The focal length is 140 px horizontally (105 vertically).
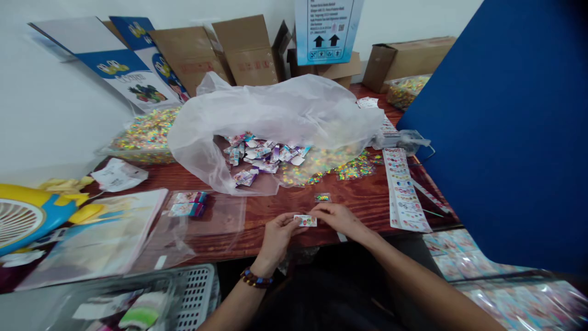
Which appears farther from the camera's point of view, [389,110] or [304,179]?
[389,110]

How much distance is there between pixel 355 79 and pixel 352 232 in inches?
50.97

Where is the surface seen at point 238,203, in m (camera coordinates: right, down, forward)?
(-0.179, 0.159, 0.438)

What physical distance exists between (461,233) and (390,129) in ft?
1.51

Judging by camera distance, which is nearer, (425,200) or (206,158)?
(206,158)

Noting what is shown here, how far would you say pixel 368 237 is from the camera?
0.27 metres

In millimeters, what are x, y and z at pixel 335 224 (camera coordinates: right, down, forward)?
(81, 166, 303)

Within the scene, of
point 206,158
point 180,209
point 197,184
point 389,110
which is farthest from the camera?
point 389,110

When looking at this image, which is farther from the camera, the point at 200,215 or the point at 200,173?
the point at 200,215

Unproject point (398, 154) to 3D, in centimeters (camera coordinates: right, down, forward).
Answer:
(36.2, -4.9, 51.8)

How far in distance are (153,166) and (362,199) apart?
0.81 meters

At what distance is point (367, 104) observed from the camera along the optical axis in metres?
0.69

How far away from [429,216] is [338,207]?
10.73 inches

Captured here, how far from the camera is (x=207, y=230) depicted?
0.39 m

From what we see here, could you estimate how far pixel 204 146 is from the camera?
329mm

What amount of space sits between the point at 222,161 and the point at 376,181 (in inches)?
18.85

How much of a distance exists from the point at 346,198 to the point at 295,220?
17.8 centimetres

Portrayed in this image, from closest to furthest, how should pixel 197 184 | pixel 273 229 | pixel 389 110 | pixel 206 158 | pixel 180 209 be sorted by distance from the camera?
1. pixel 273 229
2. pixel 206 158
3. pixel 180 209
4. pixel 197 184
5. pixel 389 110

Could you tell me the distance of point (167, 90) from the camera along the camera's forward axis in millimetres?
698

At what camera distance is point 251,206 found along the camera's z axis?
0.43 meters

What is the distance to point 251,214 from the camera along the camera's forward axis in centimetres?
41.1

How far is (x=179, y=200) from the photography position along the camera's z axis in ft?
1.32

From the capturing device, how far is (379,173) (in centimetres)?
48.6
